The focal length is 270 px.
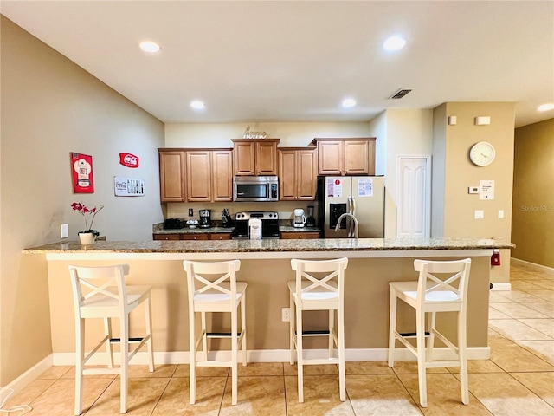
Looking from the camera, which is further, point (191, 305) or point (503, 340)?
point (503, 340)

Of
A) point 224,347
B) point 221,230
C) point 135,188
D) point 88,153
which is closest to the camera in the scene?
point 224,347

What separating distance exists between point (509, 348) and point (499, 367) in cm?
41

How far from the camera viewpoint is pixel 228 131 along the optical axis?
4801mm

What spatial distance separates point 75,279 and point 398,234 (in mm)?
4089

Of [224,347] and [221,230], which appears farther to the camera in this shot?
[221,230]

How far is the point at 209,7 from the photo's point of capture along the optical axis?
179 cm

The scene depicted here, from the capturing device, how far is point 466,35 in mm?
2127

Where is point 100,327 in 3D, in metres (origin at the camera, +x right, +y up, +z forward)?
(-1.53, -1.03, 2.31)

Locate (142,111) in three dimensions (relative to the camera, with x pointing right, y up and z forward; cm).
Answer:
(-197, 142, 391)

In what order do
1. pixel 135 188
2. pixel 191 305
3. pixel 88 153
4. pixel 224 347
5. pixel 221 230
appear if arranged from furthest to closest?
pixel 221 230, pixel 135 188, pixel 88 153, pixel 224 347, pixel 191 305

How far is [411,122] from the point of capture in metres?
4.08

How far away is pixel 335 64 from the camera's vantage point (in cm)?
257

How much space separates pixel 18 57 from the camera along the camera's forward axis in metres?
2.01

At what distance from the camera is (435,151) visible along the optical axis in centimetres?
404

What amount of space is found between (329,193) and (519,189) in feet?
13.2

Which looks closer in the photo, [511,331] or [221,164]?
[511,331]

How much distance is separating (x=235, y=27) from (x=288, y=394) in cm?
275

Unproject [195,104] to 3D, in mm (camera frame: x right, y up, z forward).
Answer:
(-1144, 1446, 3723)

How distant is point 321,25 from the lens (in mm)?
1983

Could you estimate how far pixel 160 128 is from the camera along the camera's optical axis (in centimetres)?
460

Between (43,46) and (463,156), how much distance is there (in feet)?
16.2

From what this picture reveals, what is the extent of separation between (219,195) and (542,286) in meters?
5.31
